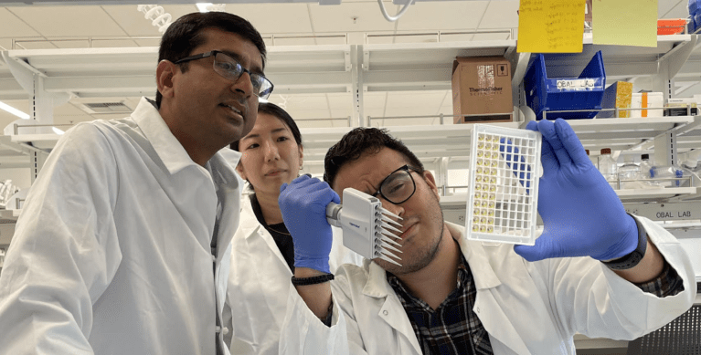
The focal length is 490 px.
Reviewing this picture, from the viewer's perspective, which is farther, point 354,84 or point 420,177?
point 354,84

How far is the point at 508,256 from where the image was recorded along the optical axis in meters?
1.50

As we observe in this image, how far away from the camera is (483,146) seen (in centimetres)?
103

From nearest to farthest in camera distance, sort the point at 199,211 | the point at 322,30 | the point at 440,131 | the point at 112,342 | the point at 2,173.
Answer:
the point at 112,342 < the point at 199,211 < the point at 440,131 < the point at 322,30 < the point at 2,173

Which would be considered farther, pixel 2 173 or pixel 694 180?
pixel 2 173

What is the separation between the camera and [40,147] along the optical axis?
110 inches

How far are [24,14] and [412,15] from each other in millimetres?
3859

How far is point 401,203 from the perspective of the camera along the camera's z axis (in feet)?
4.58

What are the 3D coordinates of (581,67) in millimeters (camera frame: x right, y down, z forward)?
(1334, -638, 2840)

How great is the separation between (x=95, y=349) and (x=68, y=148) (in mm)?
406

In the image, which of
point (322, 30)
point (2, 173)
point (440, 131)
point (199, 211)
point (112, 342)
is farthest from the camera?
point (2, 173)

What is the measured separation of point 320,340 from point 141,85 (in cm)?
237

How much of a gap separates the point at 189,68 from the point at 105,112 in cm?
779

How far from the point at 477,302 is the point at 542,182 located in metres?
0.43

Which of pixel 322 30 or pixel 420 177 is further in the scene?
pixel 322 30

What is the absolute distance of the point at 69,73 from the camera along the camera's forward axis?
2.93 m

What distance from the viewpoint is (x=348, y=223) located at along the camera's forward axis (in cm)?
104

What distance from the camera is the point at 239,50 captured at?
4.05ft

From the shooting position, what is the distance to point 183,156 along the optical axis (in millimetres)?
1154

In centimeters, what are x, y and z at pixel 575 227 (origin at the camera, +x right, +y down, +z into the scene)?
(49, 11, 108)

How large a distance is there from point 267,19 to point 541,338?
177 inches

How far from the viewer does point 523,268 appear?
4.78ft

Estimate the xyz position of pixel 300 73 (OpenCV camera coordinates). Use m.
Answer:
(-0.31, -0.64, 3.01)
